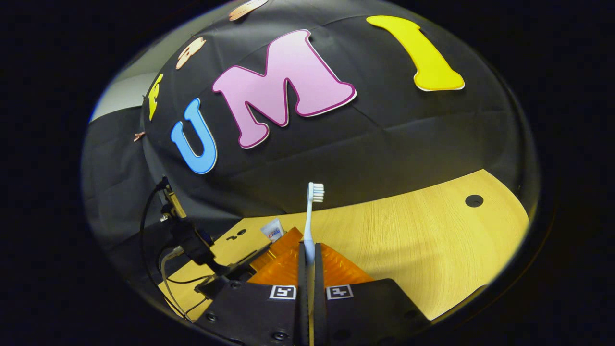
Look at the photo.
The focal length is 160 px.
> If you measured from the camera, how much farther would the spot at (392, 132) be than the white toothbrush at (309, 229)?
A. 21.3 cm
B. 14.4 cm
B
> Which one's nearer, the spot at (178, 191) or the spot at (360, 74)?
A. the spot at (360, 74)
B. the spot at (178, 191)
A
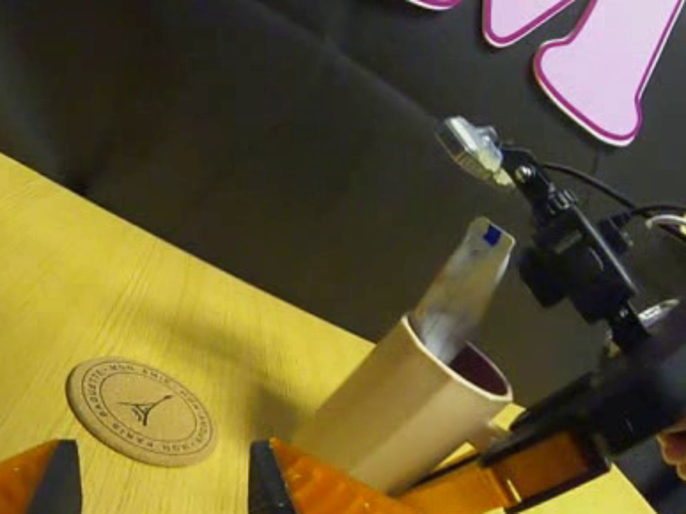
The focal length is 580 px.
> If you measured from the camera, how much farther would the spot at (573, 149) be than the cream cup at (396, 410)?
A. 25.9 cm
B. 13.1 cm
A
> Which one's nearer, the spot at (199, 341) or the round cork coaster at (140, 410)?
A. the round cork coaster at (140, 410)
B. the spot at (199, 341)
A
